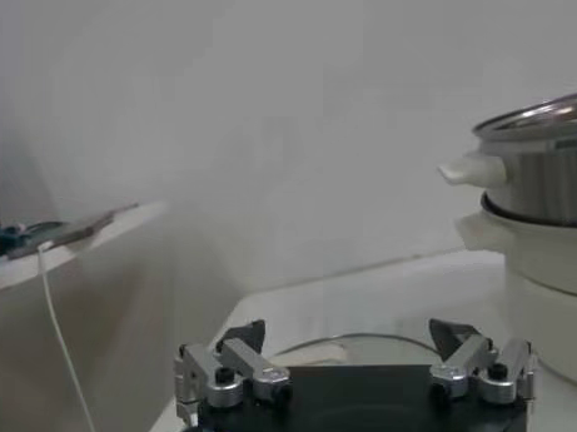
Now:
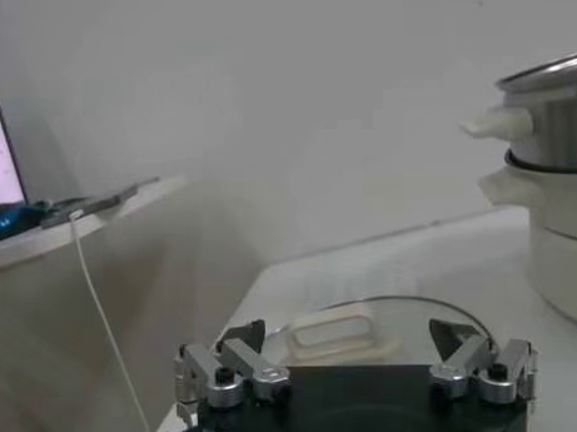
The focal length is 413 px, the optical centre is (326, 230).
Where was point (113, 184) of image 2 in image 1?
[90, 208]
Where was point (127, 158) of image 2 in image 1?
[106, 182]
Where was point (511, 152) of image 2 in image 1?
[486, 195]
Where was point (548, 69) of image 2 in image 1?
[523, 114]
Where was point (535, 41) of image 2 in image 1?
[513, 84]
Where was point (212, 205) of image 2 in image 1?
[191, 232]
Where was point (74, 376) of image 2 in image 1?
[39, 405]
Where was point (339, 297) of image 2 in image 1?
[316, 332]
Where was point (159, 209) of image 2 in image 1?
[137, 235]
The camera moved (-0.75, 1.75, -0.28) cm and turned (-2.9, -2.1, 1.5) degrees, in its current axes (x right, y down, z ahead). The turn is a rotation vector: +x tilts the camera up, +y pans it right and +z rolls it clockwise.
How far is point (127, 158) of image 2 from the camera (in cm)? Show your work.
Match in image 1: (106, 182)
Lens distortion: small
Without the rotation = (106, 182) rotated by (2.9, 2.1, -1.5) degrees = (122, 167)
Parallax in y = 167 - 158 = 9 px, too small to triangulate
Depth ≈ 75.5 cm
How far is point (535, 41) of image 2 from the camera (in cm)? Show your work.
Match in image 1: (513, 84)
Lens distortion: small
Without the rotation = (513, 84) rotated by (2.9, 2.1, -1.5) degrees = (531, 52)
Parallax in y = 52 - 41 = 11 px
Pixels from centre = 52 - 230 = -178 px
Depth = (focal length × move down - pixels from centre × move ahead) / parallax = (413 × 1.75 - (-178) × (-0.28)) / 11 = (722.75 - 49.84) / 11 = 672.91 / 11 = 61.2 cm
